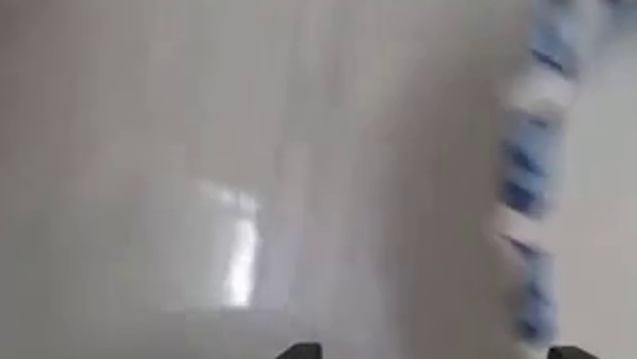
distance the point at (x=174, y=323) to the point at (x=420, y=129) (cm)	10.1
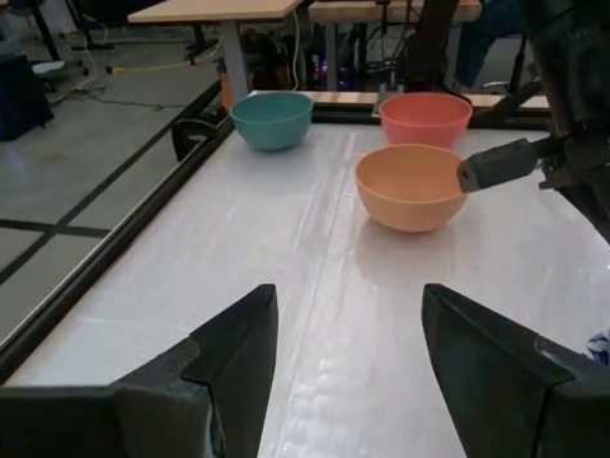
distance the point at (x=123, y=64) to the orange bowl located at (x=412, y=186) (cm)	412.0
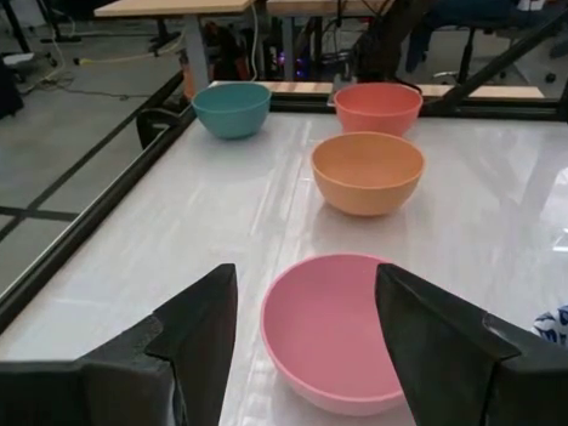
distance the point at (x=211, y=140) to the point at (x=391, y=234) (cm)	40.0
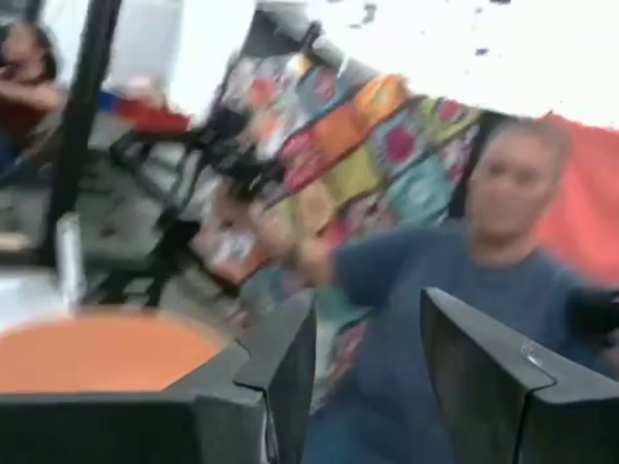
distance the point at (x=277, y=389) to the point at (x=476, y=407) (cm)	3.6
